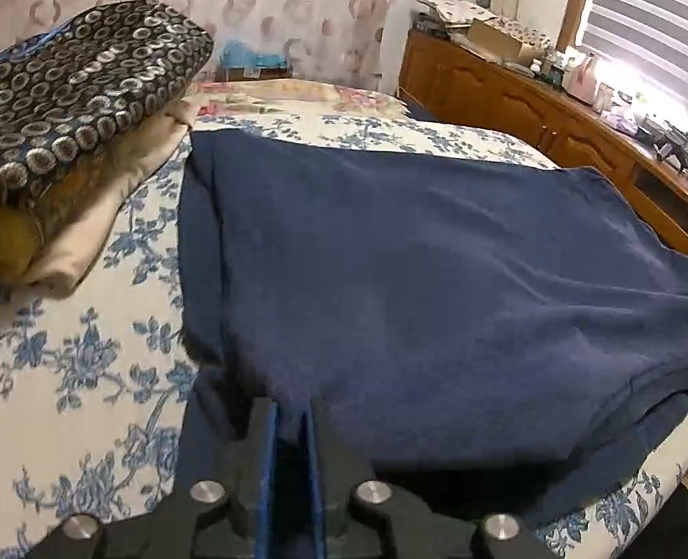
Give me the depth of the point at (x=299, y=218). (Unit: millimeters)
Depth: 261 mm.

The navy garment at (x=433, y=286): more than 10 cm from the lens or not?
Yes

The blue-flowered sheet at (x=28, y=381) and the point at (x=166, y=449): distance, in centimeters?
7.8 cm or so.

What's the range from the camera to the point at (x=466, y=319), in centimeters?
It's roughly 21.9 cm from the lens.

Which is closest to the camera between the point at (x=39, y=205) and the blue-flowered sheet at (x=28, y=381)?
Closer: the blue-flowered sheet at (x=28, y=381)

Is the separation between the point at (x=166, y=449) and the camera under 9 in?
Yes

